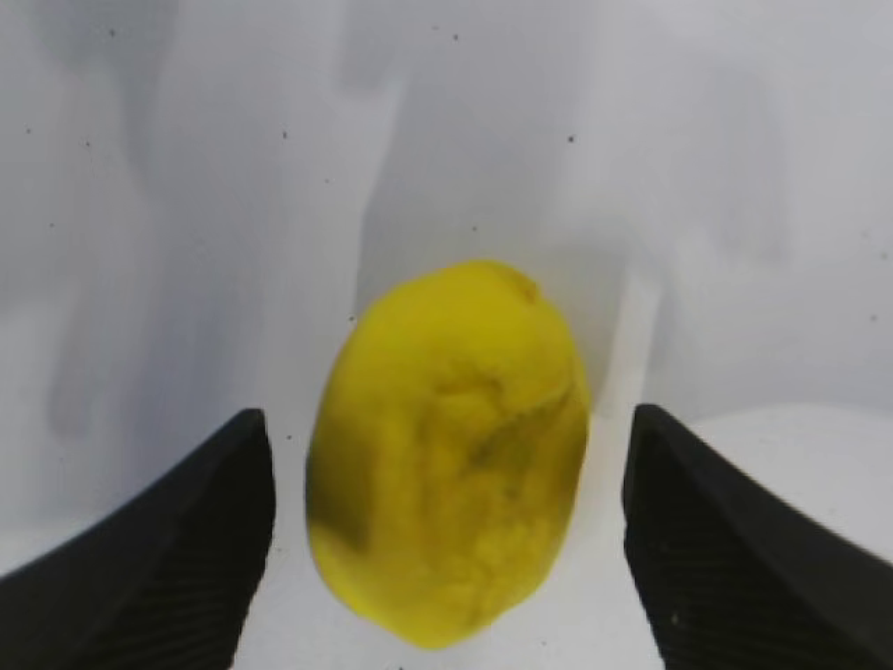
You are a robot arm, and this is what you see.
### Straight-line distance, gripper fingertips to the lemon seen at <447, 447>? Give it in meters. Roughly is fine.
0.01 m

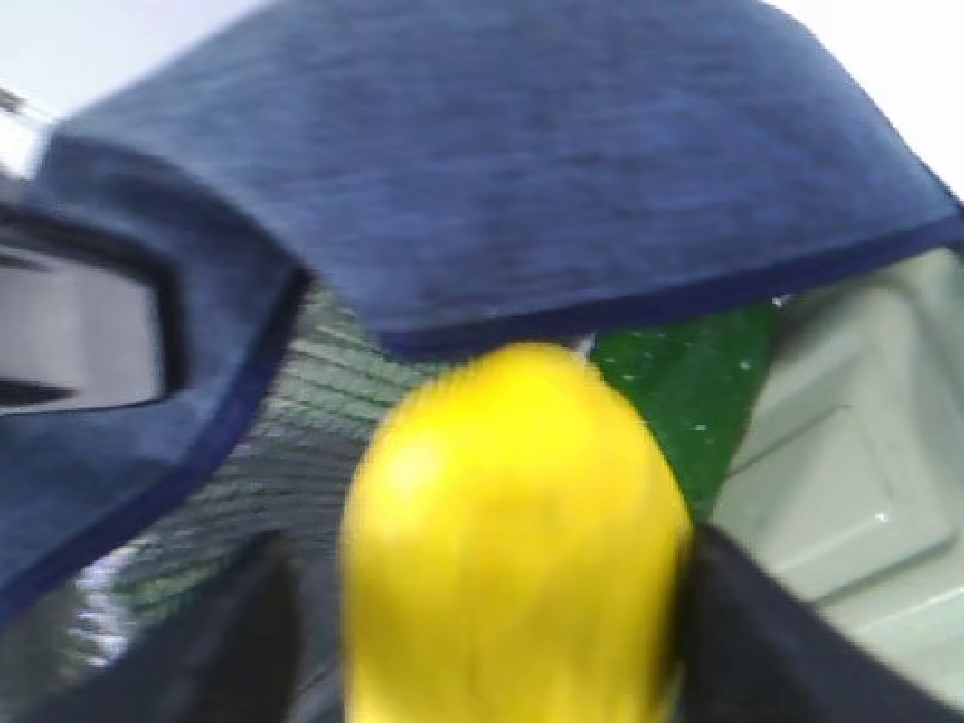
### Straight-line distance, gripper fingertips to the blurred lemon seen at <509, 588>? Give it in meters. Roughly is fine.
0.02 m

